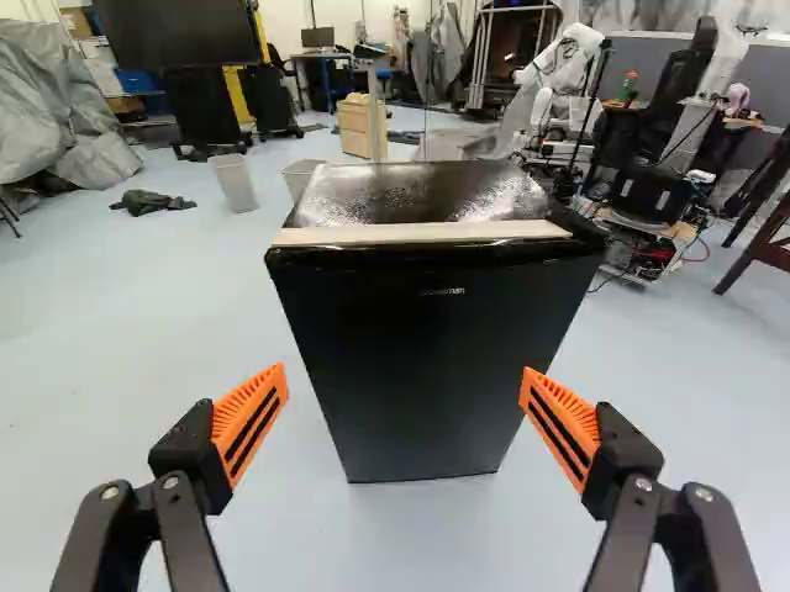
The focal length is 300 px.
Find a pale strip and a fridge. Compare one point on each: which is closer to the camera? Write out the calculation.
Pale strip: pixel (421, 232), depth ~ 44.1 cm
Fridge: pixel (426, 359), depth ~ 54.3 cm
Compare the depths: 44.1 < 54.3
Answer: pale strip
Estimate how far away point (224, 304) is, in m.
1.601
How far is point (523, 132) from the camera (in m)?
2.352
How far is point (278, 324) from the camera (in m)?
1.474
